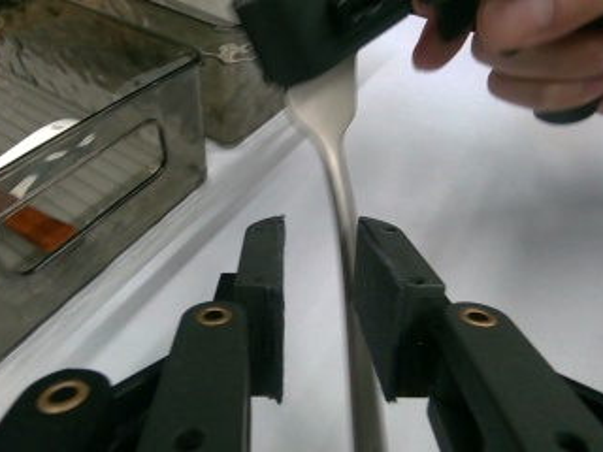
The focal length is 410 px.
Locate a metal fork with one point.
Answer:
(336,161)

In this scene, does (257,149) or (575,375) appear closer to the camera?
(575,375)

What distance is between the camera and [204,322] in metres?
0.069

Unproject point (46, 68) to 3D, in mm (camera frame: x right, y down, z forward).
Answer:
(-171, -105, 262)

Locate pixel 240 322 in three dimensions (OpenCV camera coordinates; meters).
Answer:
(-0.011, 0.017, 0.070)

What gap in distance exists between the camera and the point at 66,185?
0.222 meters

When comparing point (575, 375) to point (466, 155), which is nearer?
point (575, 375)

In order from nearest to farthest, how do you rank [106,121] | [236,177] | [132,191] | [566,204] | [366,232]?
[366,232], [106,121], [132,191], [236,177], [566,204]

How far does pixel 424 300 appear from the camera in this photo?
0.254 feet

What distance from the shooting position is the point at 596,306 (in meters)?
0.216

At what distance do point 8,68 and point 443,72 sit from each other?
1.137 ft

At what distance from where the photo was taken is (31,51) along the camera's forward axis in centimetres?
25.9

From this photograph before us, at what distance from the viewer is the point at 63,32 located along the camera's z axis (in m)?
0.229

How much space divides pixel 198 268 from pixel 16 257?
78 millimetres

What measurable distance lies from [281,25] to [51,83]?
250mm

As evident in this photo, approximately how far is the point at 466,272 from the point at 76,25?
25.1 cm

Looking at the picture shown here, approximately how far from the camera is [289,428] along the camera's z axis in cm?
15.8

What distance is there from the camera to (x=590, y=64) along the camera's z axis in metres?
0.143
